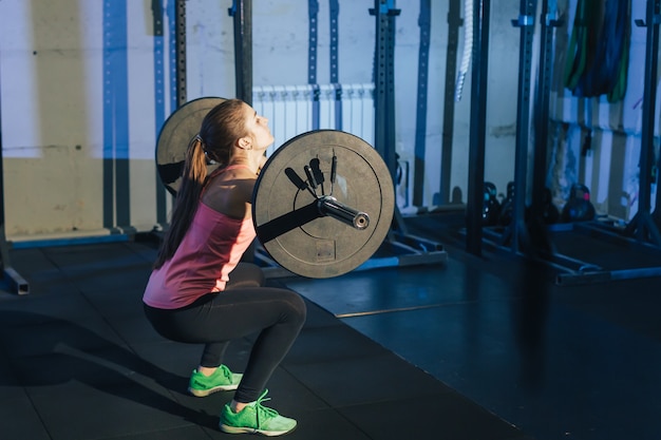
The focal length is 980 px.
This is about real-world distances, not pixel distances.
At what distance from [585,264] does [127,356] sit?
2461 millimetres

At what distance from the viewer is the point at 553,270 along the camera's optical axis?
495 cm

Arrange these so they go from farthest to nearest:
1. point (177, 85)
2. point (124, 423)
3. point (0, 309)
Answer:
point (177, 85) → point (0, 309) → point (124, 423)

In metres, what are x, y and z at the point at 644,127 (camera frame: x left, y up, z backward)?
(-1.67, 0.49, -5.20)

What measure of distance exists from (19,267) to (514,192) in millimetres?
2573

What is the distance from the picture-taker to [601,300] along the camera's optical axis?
4449 mm

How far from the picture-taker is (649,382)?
341 cm

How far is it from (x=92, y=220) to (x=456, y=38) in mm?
2483

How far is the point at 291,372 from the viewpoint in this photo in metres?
3.43

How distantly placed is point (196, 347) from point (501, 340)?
118 cm

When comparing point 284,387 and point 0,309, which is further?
point 0,309

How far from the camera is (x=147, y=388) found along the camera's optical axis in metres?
3.26

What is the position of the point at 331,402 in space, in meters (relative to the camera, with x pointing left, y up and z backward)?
(0.00, -0.59, -3.15)

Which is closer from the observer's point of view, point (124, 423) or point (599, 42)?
point (124, 423)

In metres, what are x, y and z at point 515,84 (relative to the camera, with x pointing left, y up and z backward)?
(-1.20, 0.88, -6.37)

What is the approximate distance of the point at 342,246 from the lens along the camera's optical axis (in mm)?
2738

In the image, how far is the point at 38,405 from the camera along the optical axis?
3.10 metres

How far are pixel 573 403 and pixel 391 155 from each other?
2333 mm

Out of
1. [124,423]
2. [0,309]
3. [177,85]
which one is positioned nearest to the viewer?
[124,423]

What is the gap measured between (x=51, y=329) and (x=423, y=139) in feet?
9.95

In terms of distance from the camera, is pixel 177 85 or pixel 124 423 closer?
pixel 124 423

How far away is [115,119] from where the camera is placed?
5418mm

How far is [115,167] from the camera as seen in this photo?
5484 millimetres
